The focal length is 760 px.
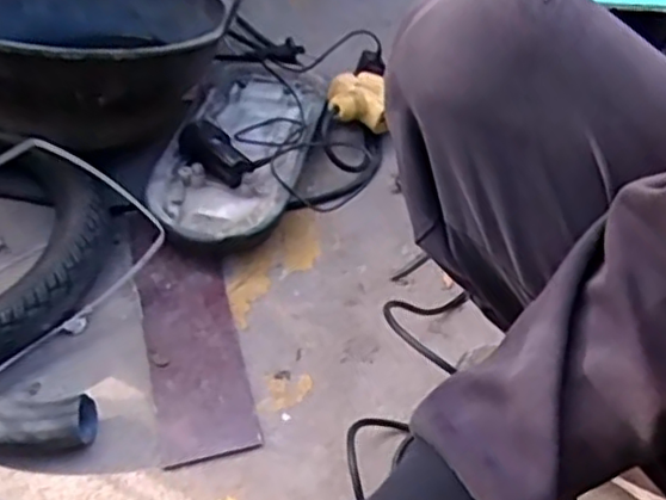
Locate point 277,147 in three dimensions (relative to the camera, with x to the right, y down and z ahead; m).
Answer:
(-0.064, -0.118, 0.881)

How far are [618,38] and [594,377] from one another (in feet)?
0.559

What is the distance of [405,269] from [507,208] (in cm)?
43.2

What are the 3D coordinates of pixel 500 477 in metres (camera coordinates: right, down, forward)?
(0.072, 0.098, 0.322)

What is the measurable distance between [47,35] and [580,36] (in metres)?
0.807

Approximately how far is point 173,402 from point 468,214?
1.327ft

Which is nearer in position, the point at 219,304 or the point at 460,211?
the point at 460,211

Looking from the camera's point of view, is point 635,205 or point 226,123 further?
point 226,123

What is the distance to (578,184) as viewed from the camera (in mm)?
376

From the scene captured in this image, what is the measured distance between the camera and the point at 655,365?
32.6 centimetres

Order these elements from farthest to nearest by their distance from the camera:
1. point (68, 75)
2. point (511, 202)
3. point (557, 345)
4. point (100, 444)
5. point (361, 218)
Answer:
point (361, 218) → point (68, 75) → point (100, 444) → point (511, 202) → point (557, 345)

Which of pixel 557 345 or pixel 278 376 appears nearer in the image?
pixel 557 345

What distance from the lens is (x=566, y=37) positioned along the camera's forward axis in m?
0.369

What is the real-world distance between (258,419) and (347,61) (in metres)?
0.501

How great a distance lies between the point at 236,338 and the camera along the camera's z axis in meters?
0.750

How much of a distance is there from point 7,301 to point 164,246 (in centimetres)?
16.5

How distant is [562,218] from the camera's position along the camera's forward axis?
1.250ft

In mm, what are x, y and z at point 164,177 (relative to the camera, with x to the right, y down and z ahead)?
(-184, -79, 837)

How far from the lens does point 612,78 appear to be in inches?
14.59

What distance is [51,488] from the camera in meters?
0.646

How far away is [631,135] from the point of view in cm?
37.4

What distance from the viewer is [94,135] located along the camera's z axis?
0.843 m

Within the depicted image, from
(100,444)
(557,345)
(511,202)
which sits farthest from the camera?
(100,444)
